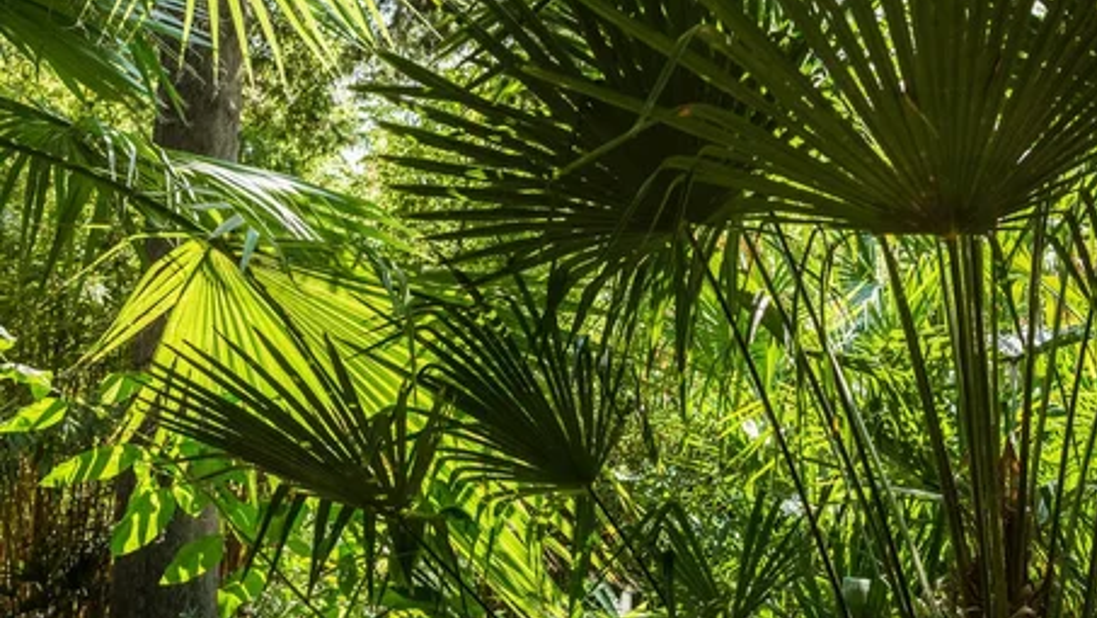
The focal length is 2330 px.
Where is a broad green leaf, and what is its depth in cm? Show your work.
Location: (93, 466)
Opposite edges: (42, 481), (139, 451)
Apparent span = √((139 − 42)² + (481 − 451)²) = 102 px
Actual span ≈ 19.2 cm
Distance = focal length × actual span ÷ apparent span = 2330 × 19.2 ÷ 102 = 438.6 cm
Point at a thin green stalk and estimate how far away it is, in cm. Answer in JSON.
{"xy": [872, 481], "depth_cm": 323.1}
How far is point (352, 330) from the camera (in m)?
4.223
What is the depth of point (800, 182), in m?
2.757
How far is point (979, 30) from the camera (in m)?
2.588
